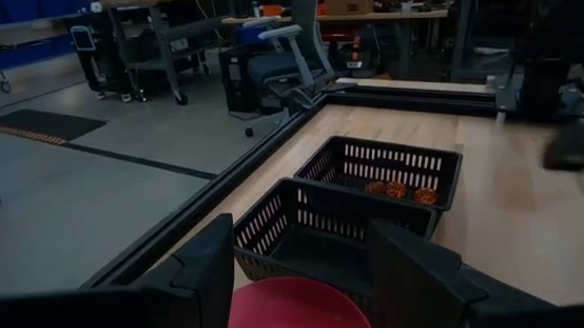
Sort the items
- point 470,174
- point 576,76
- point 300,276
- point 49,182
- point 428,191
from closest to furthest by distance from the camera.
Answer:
point 300,276 → point 428,191 → point 470,174 → point 576,76 → point 49,182

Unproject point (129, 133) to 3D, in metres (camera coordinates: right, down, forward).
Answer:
(-1.369, -0.256, 2.864)

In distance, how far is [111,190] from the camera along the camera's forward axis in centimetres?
205.6

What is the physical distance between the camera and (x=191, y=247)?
0.08 metres

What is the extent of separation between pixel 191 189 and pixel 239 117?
1142mm

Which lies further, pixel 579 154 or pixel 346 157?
pixel 346 157

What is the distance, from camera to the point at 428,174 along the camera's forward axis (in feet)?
1.26

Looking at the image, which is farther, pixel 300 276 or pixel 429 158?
pixel 429 158

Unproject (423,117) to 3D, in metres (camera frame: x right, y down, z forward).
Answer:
(0.229, -0.081, 0.599)

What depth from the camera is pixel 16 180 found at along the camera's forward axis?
2278 millimetres

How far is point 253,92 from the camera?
9.491ft

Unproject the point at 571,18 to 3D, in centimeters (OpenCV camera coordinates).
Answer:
(37.9, -19.7, 46.7)

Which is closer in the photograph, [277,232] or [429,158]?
[277,232]

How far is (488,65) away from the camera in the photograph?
2.50m

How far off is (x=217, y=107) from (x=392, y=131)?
9.532 ft

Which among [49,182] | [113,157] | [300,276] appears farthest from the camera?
[113,157]

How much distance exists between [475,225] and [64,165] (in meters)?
2.77

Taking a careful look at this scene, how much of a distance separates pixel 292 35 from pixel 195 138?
1129mm

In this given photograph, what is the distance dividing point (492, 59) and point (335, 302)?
115.28 inches

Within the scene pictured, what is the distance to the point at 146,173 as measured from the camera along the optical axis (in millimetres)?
2199

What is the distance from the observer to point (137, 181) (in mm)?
2121

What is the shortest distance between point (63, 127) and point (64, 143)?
48.3 cm

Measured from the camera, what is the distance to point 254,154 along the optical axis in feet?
1.66
